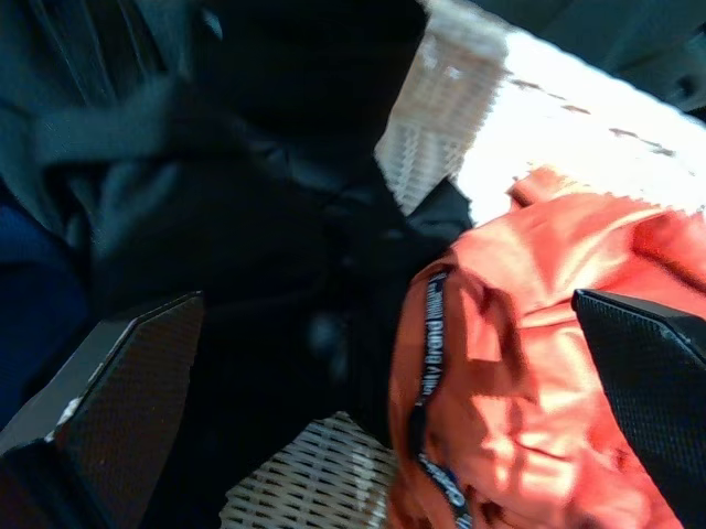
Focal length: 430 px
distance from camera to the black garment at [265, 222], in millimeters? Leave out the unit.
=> 174
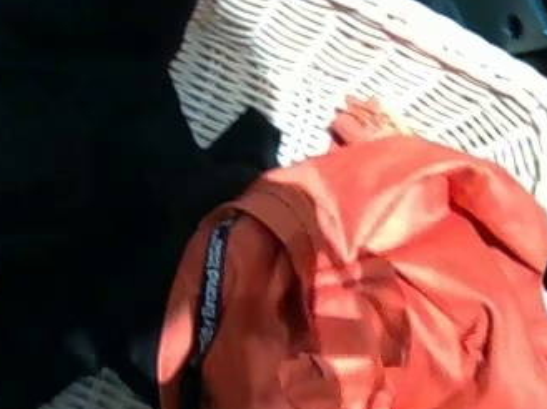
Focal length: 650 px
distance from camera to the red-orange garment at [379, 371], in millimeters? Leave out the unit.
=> 258
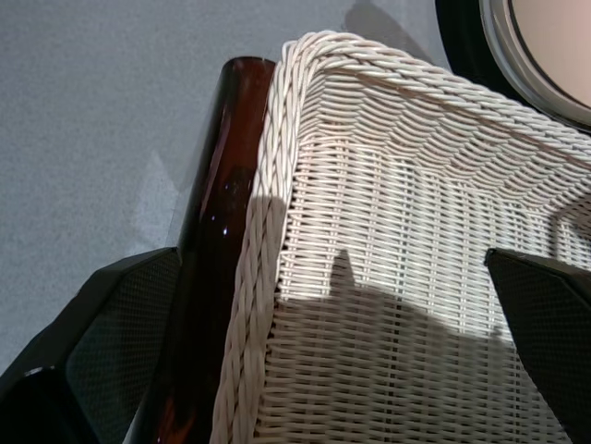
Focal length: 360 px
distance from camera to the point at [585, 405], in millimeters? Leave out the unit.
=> 70
